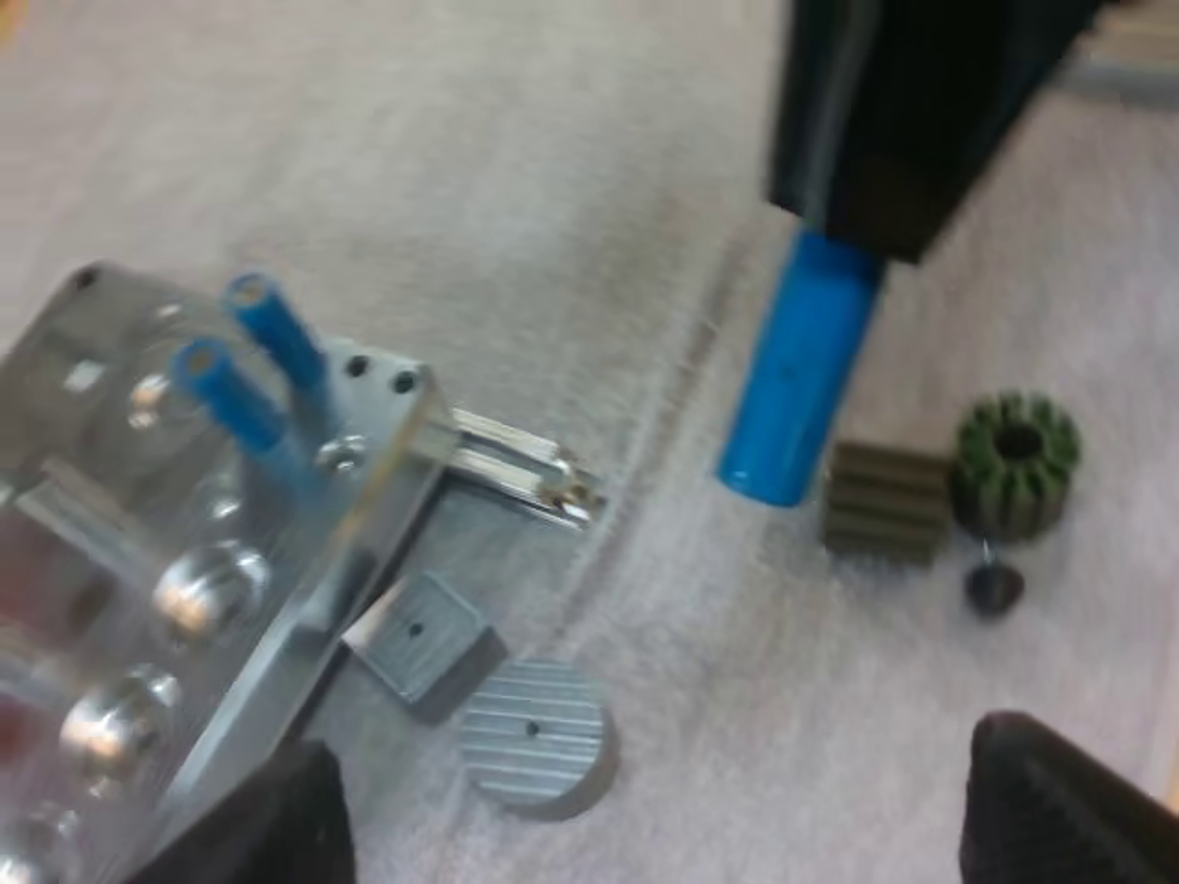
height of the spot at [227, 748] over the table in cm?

Approx. 4.7 cm

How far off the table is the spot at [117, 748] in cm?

Approx. 5.6 cm

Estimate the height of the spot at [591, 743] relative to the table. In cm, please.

Approx. 2.9 cm

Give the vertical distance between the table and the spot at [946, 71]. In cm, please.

Approx. 27.7 cm

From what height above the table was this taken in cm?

Approx. 38.9 cm

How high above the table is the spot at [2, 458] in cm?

Approx. 5.8 cm

